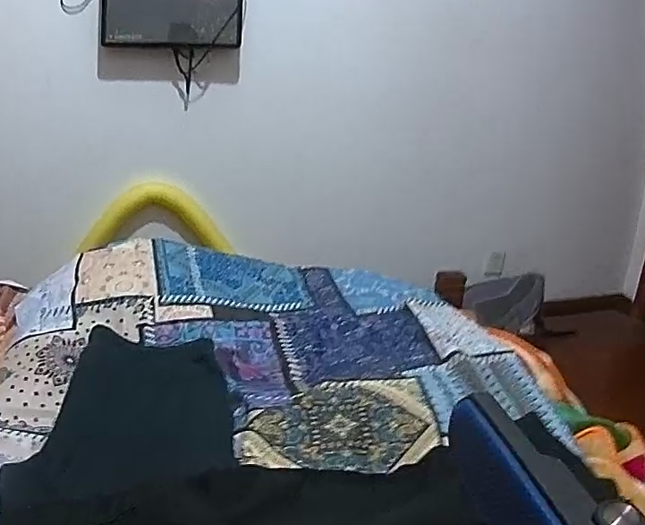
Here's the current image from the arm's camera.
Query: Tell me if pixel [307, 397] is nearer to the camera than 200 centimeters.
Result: Yep
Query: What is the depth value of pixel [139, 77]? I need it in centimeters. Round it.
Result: Roughly 145 centimeters.
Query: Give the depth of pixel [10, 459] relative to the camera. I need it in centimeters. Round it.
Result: Roughly 52 centimeters from the viewpoint.
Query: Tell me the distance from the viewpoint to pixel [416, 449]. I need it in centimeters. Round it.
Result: Close to 58 centimeters.
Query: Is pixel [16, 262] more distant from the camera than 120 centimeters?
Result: Yep
